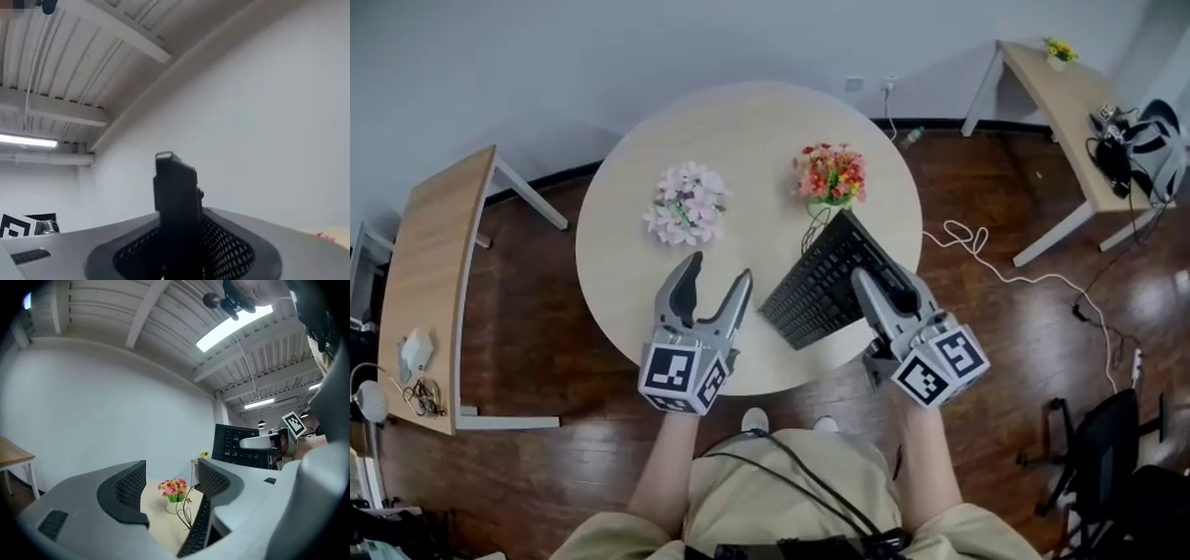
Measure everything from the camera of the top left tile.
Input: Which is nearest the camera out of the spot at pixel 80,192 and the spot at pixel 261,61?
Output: The spot at pixel 261,61
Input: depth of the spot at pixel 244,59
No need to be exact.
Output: About 4 ft
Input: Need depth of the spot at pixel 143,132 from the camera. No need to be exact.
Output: About 7 ft
